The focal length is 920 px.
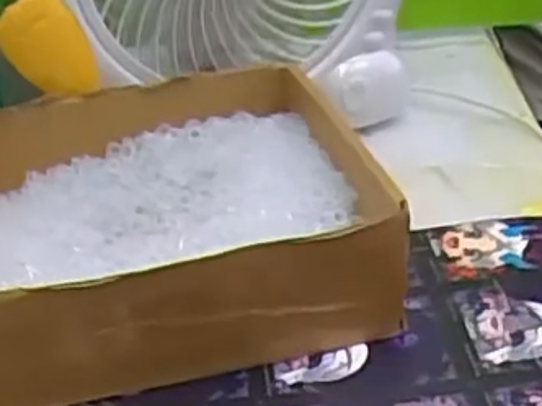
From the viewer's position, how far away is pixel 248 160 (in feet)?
1.620

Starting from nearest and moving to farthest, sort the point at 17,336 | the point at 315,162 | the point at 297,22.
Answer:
the point at 17,336
the point at 315,162
the point at 297,22

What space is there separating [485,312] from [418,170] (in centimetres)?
12.5

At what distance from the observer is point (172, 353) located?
16.08 inches

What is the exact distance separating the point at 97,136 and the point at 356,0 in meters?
0.180

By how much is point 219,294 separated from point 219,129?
0.148 metres

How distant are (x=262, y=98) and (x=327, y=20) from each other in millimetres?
75

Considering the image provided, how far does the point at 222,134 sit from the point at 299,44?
0.283 ft

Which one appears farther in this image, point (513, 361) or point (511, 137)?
point (511, 137)

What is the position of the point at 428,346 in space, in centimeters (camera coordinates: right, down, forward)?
(7.2, 6.6, 43.3)

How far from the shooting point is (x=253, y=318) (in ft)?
1.343

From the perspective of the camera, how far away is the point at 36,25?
49.3 cm

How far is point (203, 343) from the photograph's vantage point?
41.1 centimetres

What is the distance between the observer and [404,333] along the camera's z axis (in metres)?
0.441

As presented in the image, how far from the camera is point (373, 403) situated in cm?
40.5

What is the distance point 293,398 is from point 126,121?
0.194 m

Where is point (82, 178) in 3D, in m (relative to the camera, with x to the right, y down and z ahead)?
(-0.105, -0.014, 0.508)

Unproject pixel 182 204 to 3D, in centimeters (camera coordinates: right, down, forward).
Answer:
(-4.9, 0.1, 50.3)

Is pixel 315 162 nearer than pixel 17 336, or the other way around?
pixel 17 336

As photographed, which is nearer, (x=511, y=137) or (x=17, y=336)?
(x=17, y=336)

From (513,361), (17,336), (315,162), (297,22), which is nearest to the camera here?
(17,336)

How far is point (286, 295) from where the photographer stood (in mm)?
407

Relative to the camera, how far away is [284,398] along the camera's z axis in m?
0.409
